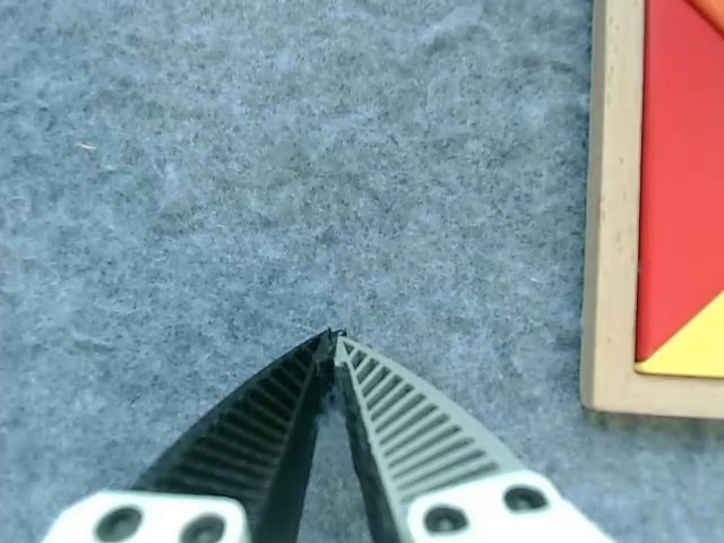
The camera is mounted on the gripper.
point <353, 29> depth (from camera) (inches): 5
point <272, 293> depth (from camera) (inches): 5
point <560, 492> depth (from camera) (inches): 5
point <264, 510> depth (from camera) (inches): 3
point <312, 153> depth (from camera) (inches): 5
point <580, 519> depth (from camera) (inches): 3
